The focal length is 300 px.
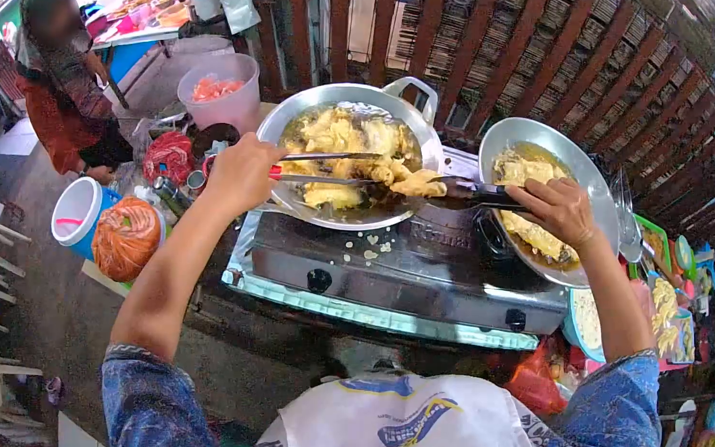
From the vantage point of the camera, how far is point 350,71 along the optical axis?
1257 millimetres

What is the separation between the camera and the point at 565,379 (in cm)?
55.4

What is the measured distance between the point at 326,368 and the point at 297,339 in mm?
177

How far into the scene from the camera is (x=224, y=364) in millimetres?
1094

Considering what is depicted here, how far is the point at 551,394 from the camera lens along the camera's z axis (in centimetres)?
54.5

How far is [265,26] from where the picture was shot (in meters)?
1.03

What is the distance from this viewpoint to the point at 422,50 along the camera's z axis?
1.09 meters

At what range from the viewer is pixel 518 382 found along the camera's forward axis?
23.78 inches

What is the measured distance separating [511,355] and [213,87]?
53.23 inches

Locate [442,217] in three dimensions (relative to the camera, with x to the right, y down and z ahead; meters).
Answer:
(0.169, -0.013, 0.573)

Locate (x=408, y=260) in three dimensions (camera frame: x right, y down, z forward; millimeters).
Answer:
(93, 68, 531)

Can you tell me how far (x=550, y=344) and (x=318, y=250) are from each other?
0.61 m

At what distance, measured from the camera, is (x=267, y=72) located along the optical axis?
1226 mm

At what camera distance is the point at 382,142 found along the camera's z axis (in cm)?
54.5

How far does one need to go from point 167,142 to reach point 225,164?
2.747ft

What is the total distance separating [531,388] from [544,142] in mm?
619

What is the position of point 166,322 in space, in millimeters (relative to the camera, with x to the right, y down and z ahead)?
(-185, 96, 232)
